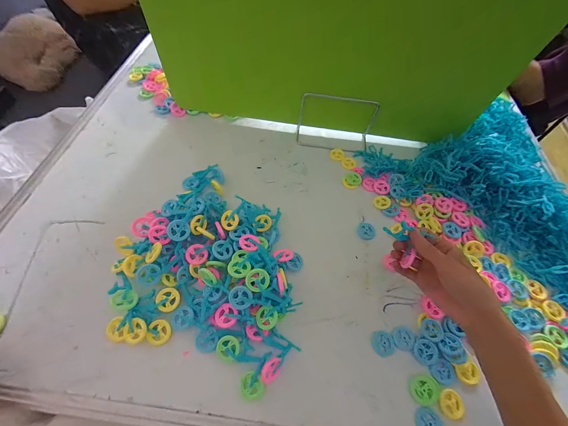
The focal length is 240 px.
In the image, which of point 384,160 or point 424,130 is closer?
point 384,160

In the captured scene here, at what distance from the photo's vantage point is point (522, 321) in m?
0.348

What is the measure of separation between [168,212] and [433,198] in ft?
1.481

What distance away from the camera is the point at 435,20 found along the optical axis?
482 millimetres

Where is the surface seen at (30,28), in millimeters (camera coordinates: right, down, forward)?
(-857, -624, 811)

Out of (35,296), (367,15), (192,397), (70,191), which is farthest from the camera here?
(367,15)

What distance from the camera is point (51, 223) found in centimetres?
37.2

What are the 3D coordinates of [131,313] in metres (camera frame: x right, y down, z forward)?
(-0.195, 0.129, 0.306)

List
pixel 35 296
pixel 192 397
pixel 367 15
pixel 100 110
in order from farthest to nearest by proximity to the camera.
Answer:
pixel 367 15
pixel 100 110
pixel 35 296
pixel 192 397

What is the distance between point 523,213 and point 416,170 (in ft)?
0.594

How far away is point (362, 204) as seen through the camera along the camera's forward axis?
1.433 ft

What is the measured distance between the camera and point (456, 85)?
47.4 centimetres

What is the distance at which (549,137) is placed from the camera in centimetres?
134.7

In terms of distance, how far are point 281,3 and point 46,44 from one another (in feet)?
2.749

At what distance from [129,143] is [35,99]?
0.693 meters

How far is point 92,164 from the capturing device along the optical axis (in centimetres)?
43.5

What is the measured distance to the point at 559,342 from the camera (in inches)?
13.17

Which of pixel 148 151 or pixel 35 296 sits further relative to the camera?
pixel 148 151

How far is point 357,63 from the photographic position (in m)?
0.674

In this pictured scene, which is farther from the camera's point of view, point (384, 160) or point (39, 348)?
point (384, 160)

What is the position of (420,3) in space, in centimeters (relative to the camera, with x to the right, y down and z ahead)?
(28.2, -43.4, 49.7)

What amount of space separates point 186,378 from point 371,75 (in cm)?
77.4

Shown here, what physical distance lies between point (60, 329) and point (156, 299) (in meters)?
0.122
